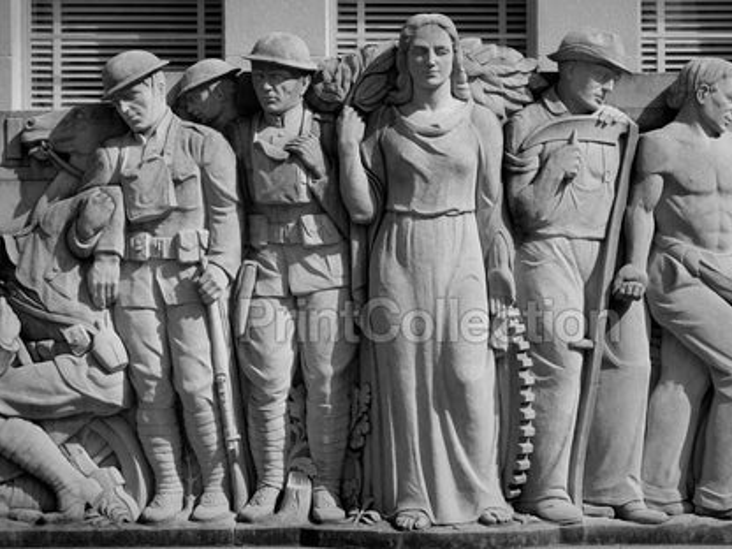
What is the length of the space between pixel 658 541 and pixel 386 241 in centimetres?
299

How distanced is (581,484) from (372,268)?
88.3 inches

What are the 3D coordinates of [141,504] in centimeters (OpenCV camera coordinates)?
(-167, 171, 1233)

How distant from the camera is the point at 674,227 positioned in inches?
478

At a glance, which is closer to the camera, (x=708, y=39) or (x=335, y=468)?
(x=335, y=468)

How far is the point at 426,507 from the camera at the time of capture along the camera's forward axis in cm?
1193

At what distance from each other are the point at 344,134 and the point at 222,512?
115 inches

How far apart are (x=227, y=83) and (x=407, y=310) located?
2.21 metres

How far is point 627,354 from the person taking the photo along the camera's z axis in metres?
12.1

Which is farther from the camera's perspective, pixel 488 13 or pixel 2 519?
pixel 488 13

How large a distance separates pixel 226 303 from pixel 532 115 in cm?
266

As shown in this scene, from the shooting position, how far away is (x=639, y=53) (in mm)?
14954

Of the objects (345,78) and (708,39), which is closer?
(345,78)

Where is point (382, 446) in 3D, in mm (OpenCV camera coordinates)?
(123, 1260, 12075)

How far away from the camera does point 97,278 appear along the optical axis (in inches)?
477

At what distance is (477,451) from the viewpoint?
39.1 feet

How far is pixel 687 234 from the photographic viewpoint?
12120 millimetres

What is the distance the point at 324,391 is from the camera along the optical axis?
12091 mm

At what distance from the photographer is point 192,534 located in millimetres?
12073

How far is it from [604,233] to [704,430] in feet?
5.48

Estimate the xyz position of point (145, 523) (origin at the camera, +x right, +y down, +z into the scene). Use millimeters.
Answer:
(-1625, 1834, 12181)
